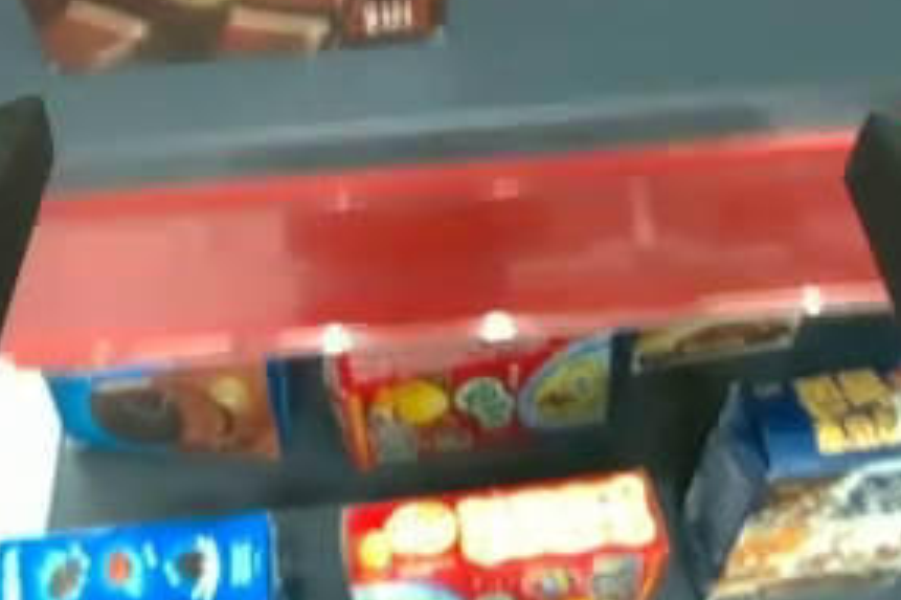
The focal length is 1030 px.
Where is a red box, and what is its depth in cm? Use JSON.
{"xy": [510, 560], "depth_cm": 43.7}
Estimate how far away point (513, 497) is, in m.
0.46
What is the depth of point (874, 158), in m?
0.12
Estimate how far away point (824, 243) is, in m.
0.21
